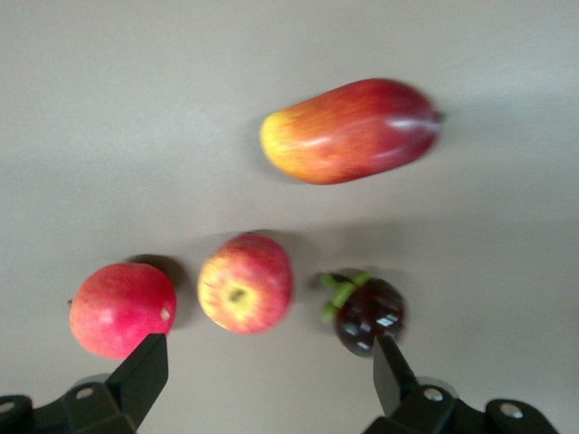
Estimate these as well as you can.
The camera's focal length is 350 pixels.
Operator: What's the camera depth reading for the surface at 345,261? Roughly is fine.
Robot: 12 inches
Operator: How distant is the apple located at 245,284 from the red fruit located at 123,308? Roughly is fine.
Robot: 4 inches
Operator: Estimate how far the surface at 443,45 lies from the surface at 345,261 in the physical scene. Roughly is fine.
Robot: 7 inches
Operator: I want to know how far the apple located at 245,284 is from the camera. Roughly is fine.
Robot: 10 inches
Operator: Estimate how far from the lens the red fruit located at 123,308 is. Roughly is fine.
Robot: 10 inches
